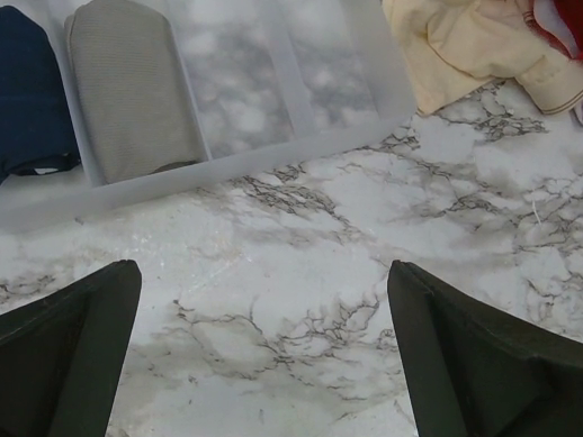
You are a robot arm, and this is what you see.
> Given that the cloth @ (5,62) won't move, must the garment @ (465,36) go left or right to reach it?
left
> Does 60 centimetres of forward motion overshoot the garment @ (465,36), in terms of where the gripper's fingertips end up? (yes/no)
Yes
